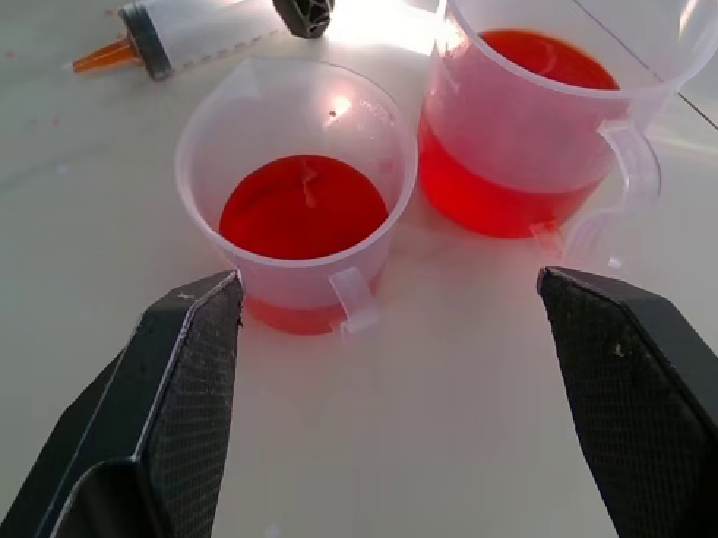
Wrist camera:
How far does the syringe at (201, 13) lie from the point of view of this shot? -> 27.5 cm
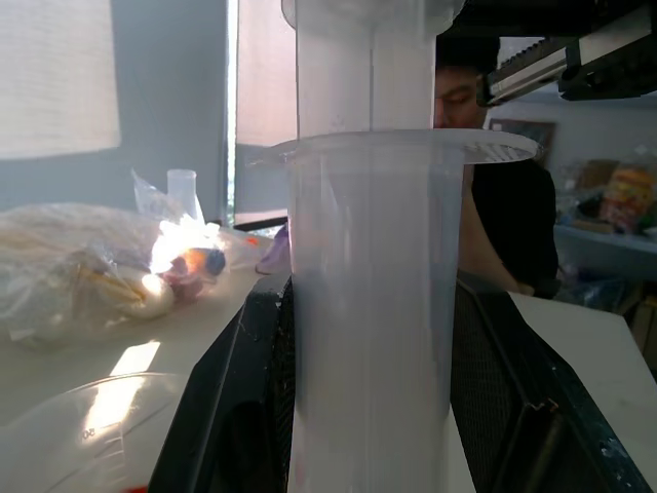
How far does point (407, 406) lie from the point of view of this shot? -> 8.4 cm
